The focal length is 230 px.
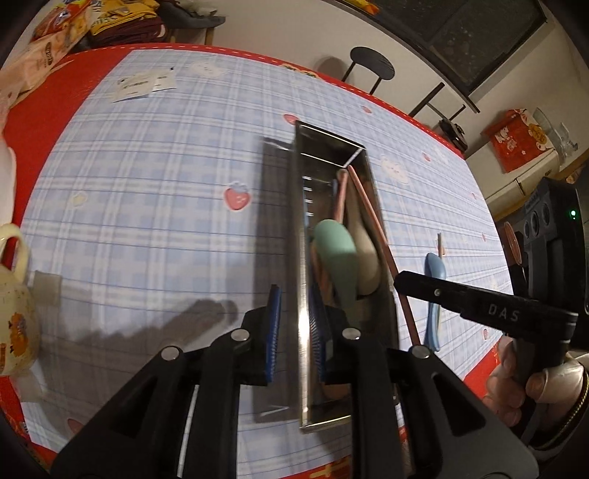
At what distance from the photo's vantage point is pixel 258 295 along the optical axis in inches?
7.08

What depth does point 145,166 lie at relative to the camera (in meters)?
0.178

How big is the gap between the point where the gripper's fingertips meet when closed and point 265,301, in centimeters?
5.8

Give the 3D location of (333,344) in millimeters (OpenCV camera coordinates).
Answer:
(14, 38, 74)

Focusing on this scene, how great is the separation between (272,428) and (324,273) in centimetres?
14.4

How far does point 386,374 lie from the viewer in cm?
5.5

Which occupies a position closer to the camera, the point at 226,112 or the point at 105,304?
the point at 105,304

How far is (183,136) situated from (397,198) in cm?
30.0

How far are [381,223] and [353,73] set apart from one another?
1236mm

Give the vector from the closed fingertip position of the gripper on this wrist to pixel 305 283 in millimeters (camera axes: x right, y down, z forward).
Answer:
(8, -2, 25)

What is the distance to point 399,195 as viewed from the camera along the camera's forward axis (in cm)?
32.3

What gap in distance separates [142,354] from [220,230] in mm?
123

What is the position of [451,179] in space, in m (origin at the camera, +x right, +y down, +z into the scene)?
(0.411, -0.151, 0.480)

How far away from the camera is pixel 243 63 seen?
317 millimetres

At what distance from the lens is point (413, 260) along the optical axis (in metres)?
0.278

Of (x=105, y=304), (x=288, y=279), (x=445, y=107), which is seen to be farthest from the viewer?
(x=445, y=107)

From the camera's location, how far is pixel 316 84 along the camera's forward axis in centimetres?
37.6

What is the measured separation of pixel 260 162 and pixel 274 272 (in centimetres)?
12.1

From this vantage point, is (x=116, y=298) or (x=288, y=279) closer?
(x=116, y=298)

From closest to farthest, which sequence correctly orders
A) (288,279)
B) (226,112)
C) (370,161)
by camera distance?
(288,279) → (226,112) → (370,161)

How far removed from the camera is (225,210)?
197 mm

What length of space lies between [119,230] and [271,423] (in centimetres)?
20.2

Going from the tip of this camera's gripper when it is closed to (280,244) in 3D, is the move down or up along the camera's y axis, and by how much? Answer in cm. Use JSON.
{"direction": "up", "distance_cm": 2.8}

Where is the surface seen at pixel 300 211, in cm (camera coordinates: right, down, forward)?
(0.5, -2.0, 18.0)

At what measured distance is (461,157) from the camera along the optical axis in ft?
2.134

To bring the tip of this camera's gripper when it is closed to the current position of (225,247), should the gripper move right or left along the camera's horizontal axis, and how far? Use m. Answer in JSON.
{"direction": "left", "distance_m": 0.058}

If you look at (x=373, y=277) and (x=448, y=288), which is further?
(x=373, y=277)
